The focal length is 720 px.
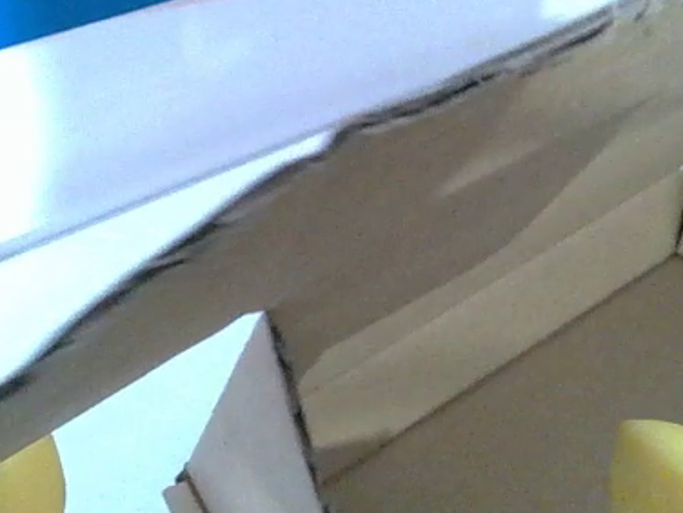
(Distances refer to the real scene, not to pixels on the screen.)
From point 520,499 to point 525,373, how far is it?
60 millimetres

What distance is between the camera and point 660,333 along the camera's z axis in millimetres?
335

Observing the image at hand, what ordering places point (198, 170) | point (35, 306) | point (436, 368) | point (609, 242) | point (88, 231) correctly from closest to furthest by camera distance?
point (436, 368)
point (609, 242)
point (35, 306)
point (88, 231)
point (198, 170)

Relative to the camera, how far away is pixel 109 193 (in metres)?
0.537

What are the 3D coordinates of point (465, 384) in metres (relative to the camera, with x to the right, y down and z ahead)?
(0.054, 0.055, 0.318)

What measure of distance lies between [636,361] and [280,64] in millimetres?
366

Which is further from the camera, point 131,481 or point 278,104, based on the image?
point 278,104

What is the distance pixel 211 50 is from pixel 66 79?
0.362 ft

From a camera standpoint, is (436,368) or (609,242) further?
(609,242)

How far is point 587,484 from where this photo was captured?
11.16 inches

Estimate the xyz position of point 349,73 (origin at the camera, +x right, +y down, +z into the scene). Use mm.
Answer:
(7, -159, 610)

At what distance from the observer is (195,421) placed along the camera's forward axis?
0.346 meters

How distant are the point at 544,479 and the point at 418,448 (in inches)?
2.02

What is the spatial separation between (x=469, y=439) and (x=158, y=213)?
29.2 centimetres

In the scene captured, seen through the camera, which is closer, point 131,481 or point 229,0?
point 131,481

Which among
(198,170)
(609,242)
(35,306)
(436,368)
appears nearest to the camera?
(436,368)

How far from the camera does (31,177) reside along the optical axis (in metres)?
0.499

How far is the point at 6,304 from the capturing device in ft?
1.439

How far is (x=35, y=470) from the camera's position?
0.293 ft

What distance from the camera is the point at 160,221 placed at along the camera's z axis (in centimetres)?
49.6

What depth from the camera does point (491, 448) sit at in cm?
30.0

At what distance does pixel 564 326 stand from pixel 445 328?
77mm

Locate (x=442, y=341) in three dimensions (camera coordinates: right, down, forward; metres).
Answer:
(0.041, 0.034, 0.301)
